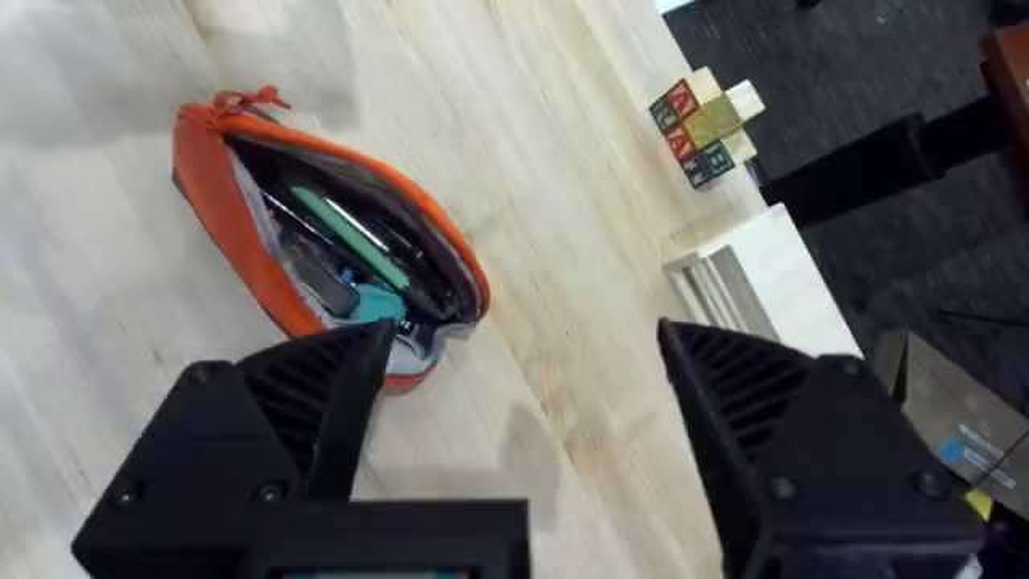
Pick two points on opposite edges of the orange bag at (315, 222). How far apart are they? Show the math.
True size ≈ 21.3 cm
Edge pixels: (192, 103), (443, 346)
Size in pixels = √((443 - 192)² + (346 - 103)²) = 349 px
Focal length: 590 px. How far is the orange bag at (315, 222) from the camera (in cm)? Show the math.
Depth = focal length · true size / size in pixels = 590 · 21.3 / 349 = 36.0 cm
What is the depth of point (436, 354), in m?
0.395
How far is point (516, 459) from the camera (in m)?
0.450
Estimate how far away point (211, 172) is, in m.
0.345
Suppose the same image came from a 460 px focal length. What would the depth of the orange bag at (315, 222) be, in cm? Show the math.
Depth = focal length · true size / size in pixels = 460 · 21.3 / 349 = 28.1 cm
